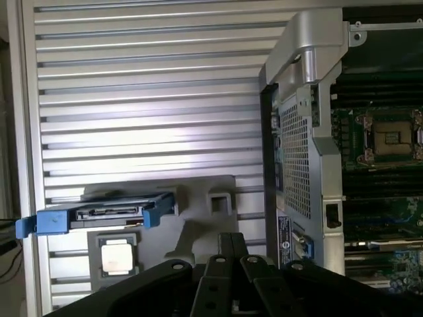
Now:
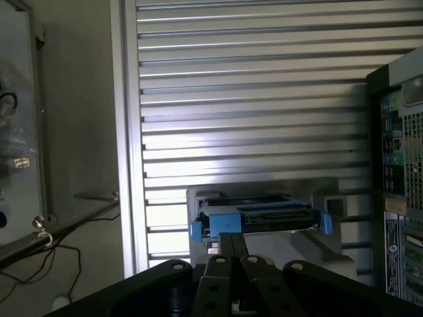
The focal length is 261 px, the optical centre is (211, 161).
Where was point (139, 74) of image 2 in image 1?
[38, 75]
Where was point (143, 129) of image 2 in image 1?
[42, 129]
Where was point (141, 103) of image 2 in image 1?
[40, 103]
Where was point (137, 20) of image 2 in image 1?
[34, 21]
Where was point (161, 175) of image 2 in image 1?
[61, 174]
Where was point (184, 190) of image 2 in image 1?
[82, 189]
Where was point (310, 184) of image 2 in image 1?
[207, 182]
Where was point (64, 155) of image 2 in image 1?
hidden
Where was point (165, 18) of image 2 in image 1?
[64, 19]
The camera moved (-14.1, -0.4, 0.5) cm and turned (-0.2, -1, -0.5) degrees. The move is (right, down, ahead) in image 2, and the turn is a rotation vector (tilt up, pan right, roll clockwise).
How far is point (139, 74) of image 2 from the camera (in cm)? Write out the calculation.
In image 1: (38, 75)
Lens distortion: small
Without the rotation = (38, 75) rotated by (0.2, 1, 0.5) degrees = (45, 73)
Disparity in x = 45 - 139 = -94 px
Pixels from centre = 45 - 211 = -166 px
Depth = (focal length · move right - pixels from centre · move ahead) / disparity = (261 · (-14.1) - (-166) · 0.5) / (-94) = (-3680.1 - (-83)) / (-94) = -3597.1 / (-94) = 38.3 cm
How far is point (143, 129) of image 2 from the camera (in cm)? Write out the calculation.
In image 1: (42, 129)
Lens distortion: small
Without the rotation = (42, 129) rotated by (0.2, 1, 0.5) degrees = (49, 127)
Disparity in x = 49 - 143 = -94 px
Pixels from centre = 49 - 211 = -162 px
Depth = (focal length · move right - pixels from centre · move ahead) / disparity = (261 · (-14.1) - (-162) · 0.5) / (-94) = (-3680.1 - (-81)) / (-94) = -3599.1 / (-94) = 38.3 cm
